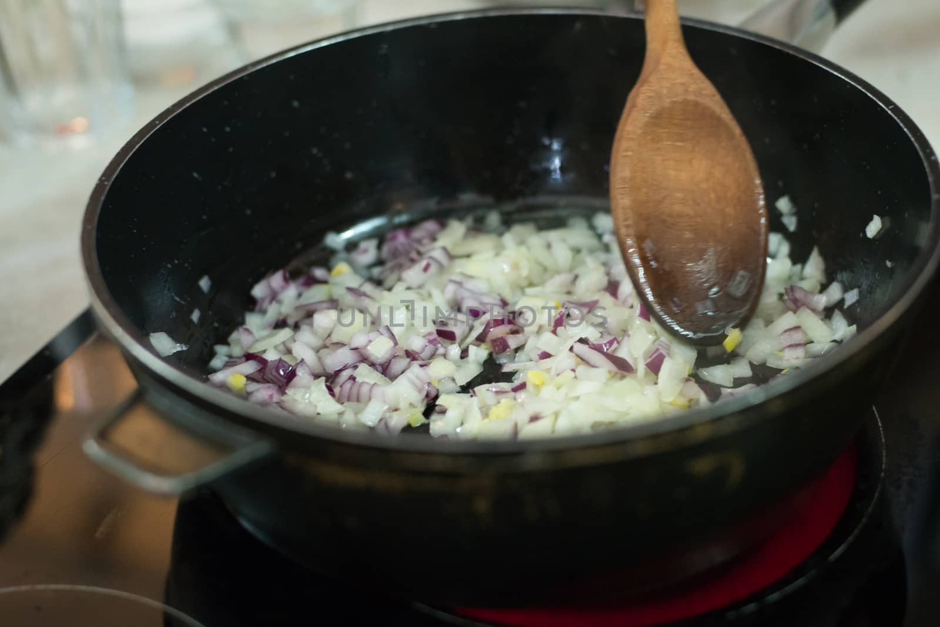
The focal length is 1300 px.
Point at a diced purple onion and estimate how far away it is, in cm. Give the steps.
Location: (601, 358)
Edge pixels: (571, 347), (634, 371)
Apparent size = √((634 − 571)² + (371 − 347)²) = 67 px
Physical size ≈ 2.0 cm
Distance from the camera = focal length × physical size / apparent size = 1300 × 2.0 / 67 = 38.8 cm
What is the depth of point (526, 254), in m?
0.455
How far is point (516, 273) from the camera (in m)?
0.448
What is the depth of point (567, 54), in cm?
45.6
